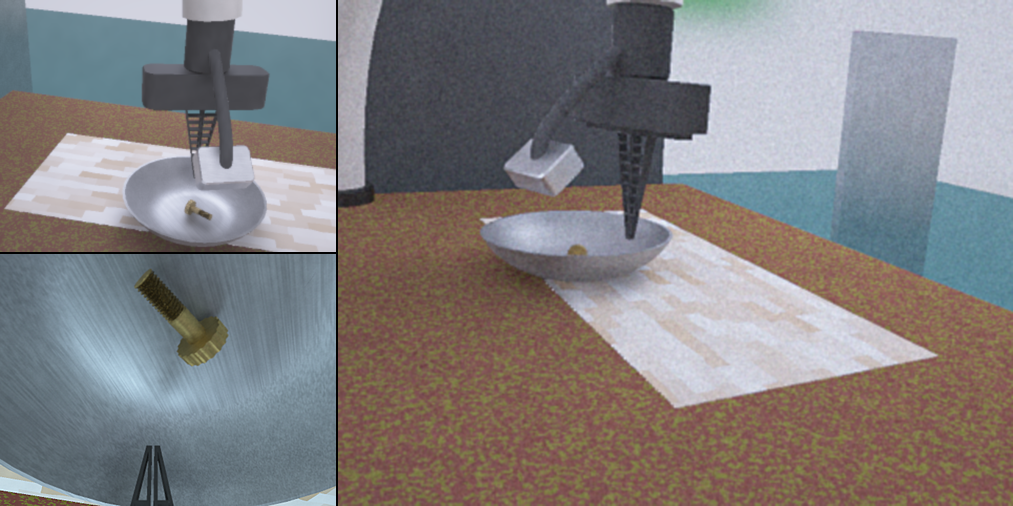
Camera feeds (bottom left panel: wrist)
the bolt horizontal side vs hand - right
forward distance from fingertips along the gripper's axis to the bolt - 1.0 centimeters
